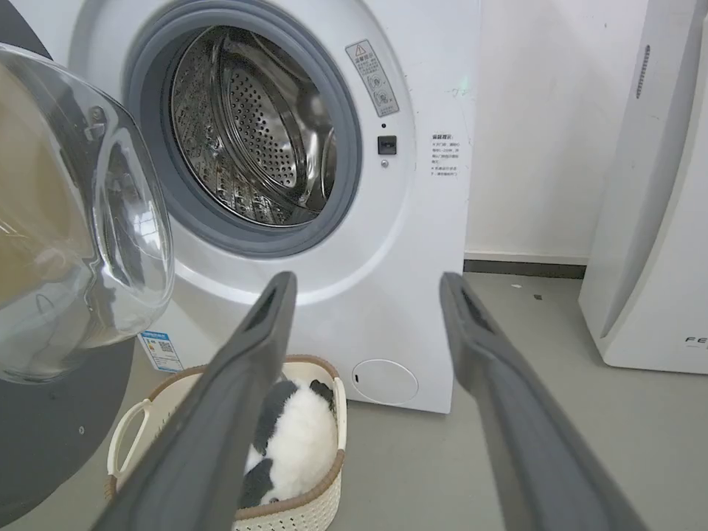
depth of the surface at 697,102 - 444 millimetres
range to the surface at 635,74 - 587 millimetres
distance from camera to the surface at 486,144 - 859 millimetres
